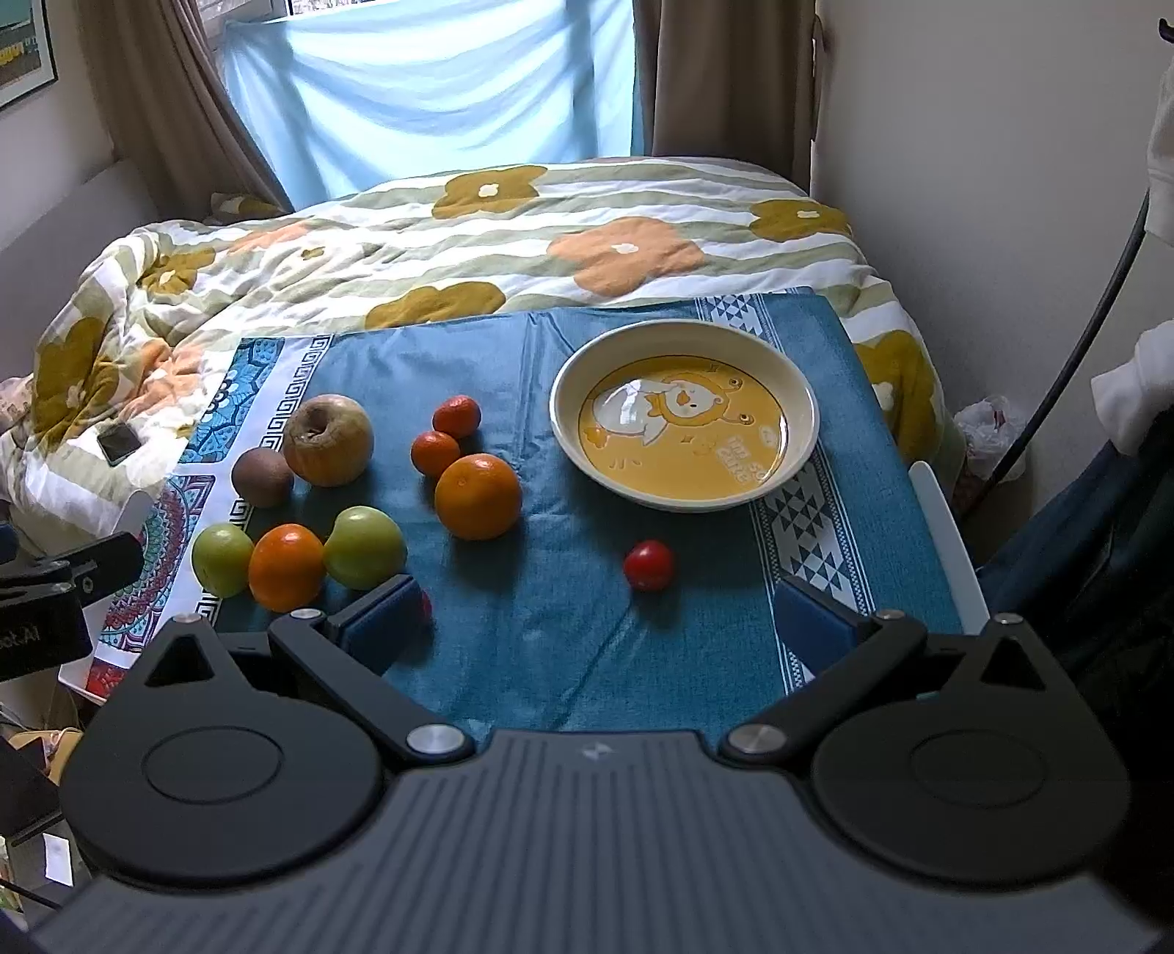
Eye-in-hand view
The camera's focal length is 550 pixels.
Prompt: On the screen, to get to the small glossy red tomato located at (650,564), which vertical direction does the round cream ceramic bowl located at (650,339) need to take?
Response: Down

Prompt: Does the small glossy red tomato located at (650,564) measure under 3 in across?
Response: Yep

